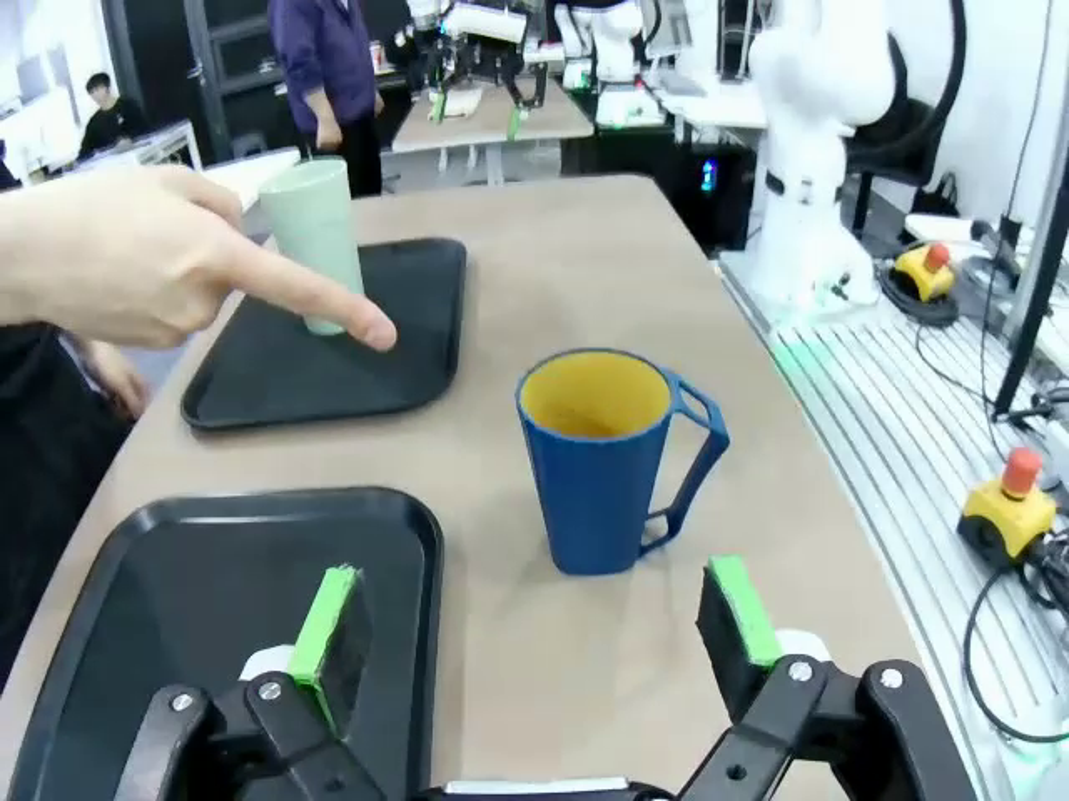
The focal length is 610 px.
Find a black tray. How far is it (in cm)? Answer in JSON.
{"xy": [202, 583], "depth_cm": 35.0}
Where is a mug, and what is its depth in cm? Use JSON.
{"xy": [595, 408], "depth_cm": 33.8}
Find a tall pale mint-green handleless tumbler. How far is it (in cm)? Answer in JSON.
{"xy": [306, 201], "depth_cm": 49.4}
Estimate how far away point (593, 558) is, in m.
0.335
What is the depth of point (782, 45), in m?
0.641
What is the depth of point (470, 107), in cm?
198.4
